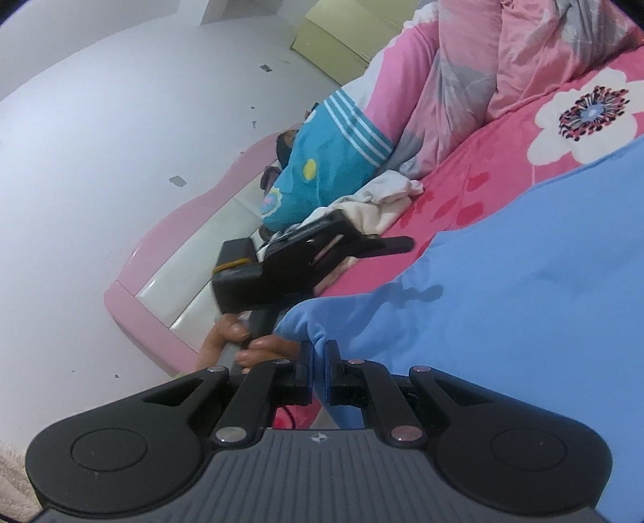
How far off is the point at 544,286 from whoever took this picture? Use feet.
=> About 0.5 feet.
How far off is the point at 295,34 from whoever took this picture? Use feet.
=> About 6.9 feet.
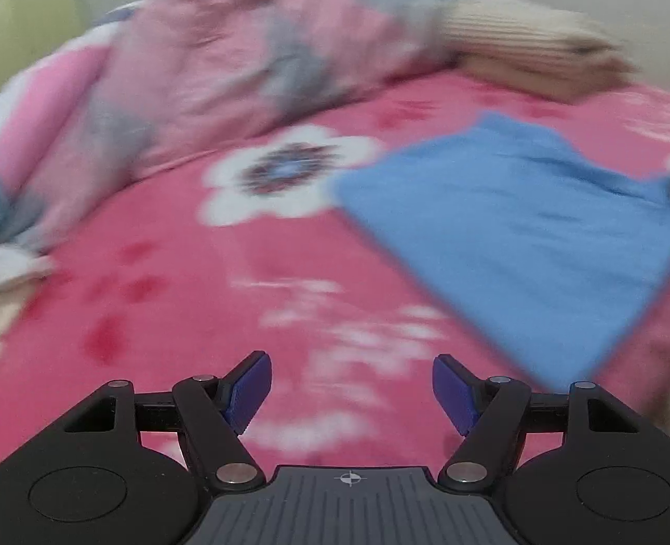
How far off is the point at 345,139 from whoever took this picture? Use feet.
=> About 1.7 feet.
How far off is the point at 74,196 from whoever took this picture? Use feet.
=> About 1.8 feet.
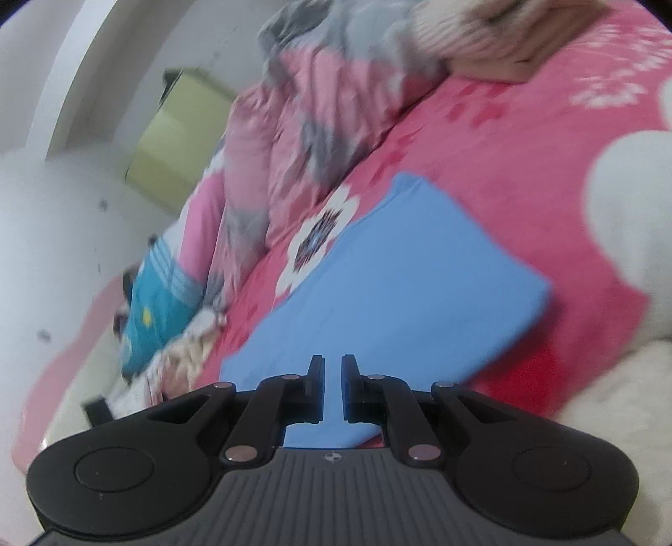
How far off is the point at 151,205 from whoever took this picture? Use feet.
=> About 7.4 feet.
How far off is the point at 271,259 from whoever took this picture? Use feet.
=> About 2.4 feet.
